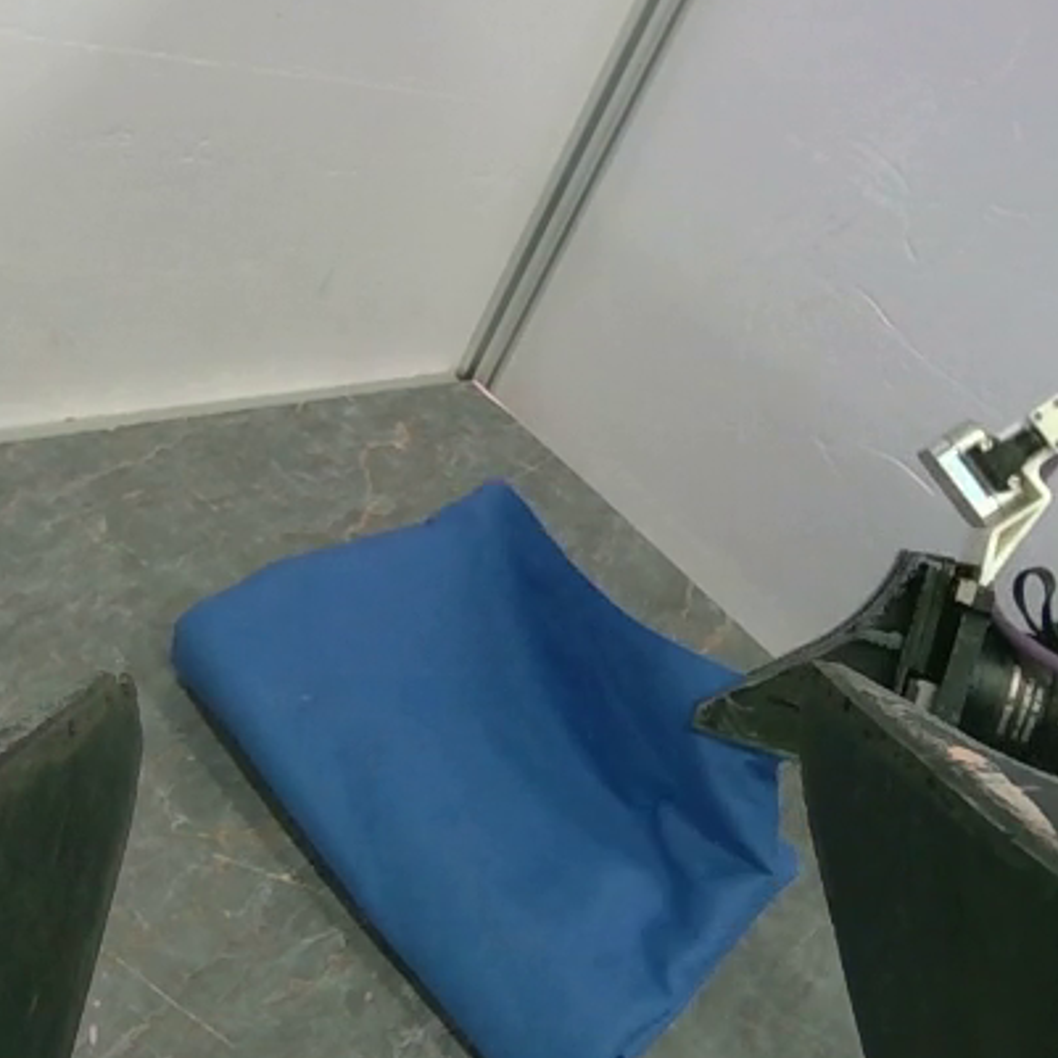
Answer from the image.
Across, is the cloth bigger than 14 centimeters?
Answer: yes
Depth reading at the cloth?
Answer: 60.8 centimeters
